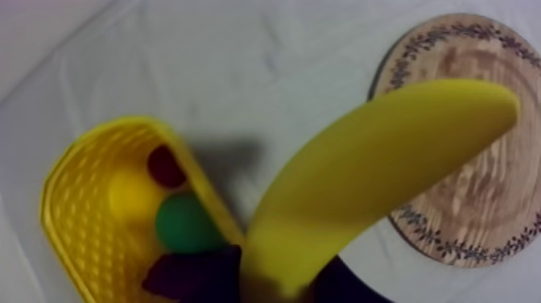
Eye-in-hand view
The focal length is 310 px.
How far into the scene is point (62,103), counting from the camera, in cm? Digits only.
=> 38.1
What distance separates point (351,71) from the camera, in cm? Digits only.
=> 33.4
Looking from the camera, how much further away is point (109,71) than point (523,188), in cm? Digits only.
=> 7.5
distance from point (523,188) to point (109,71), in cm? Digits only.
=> 55.9
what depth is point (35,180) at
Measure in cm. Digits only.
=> 40.1
